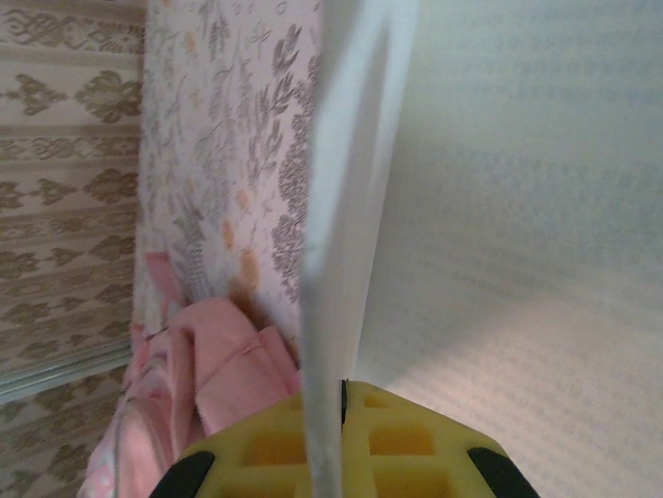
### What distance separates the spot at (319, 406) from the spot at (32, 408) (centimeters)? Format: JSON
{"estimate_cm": 97.0}

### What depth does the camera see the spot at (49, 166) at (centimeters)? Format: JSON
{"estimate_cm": 48.5}

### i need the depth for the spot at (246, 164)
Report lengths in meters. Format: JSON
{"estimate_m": 0.267}

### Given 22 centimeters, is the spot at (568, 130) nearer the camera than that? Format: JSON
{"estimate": true}

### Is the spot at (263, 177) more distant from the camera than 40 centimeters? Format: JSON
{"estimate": false}

